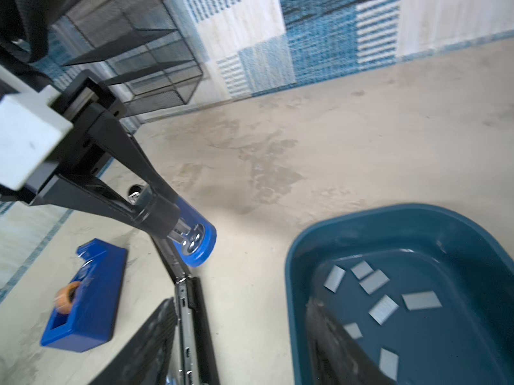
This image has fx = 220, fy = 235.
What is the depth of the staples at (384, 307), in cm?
21.2
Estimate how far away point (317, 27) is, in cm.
46.3
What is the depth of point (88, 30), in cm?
63.9
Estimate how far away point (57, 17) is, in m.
0.17
